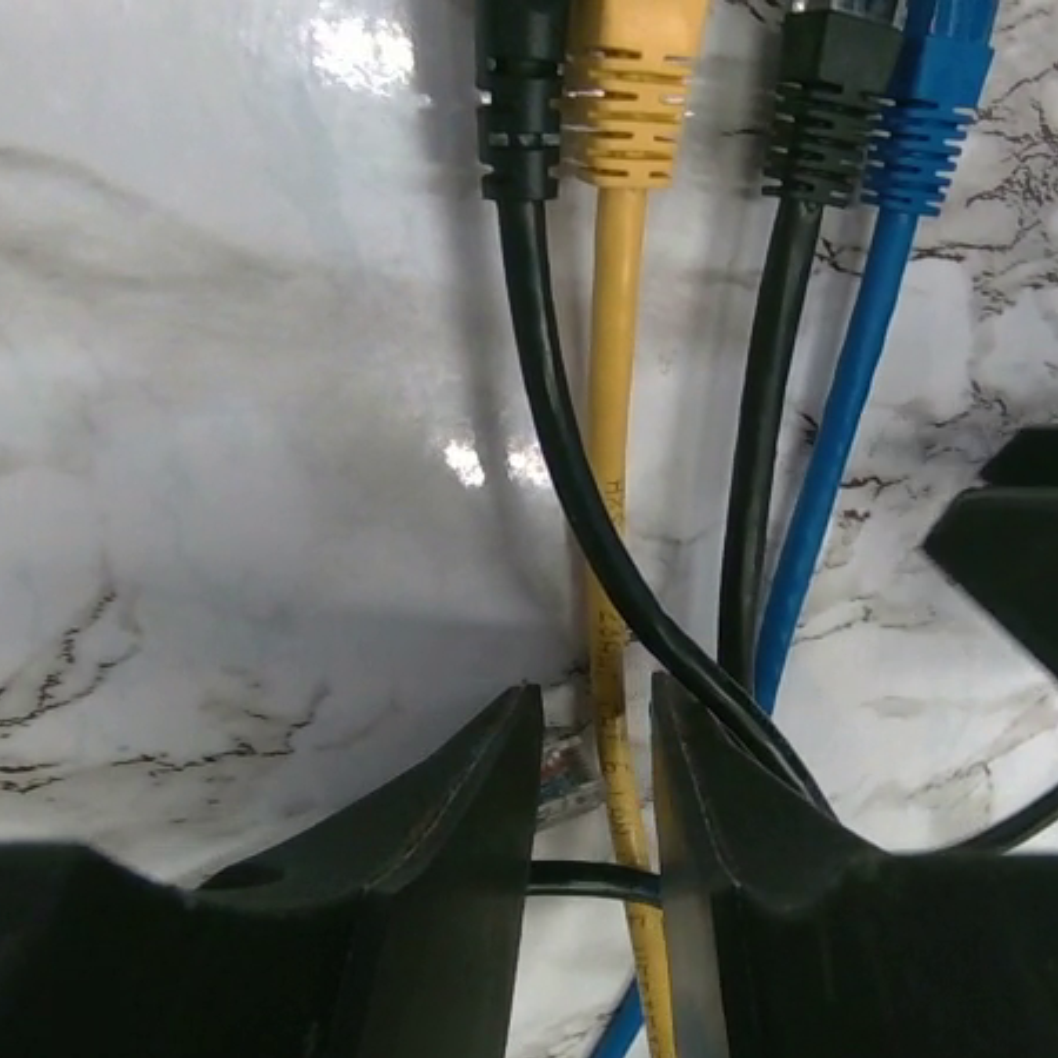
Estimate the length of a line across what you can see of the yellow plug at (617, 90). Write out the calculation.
Actual span ≈ 1.3 cm
Opposite edges: (567, 87), (685, 96)
Span in the image = √((685 - 567)² + (96 - 87)²) = 118 px
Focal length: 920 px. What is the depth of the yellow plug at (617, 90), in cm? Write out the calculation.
Depth = focal length · actual span / span in the image = 920 · 1.3 / 118 = 10.1 cm
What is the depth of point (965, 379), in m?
0.170
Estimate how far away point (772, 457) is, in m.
0.138
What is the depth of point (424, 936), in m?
0.076
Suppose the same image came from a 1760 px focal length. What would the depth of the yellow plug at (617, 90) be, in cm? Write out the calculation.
Depth = focal length · actual span / span in the image = 1760 · 1.3 / 118 = 19.4 cm
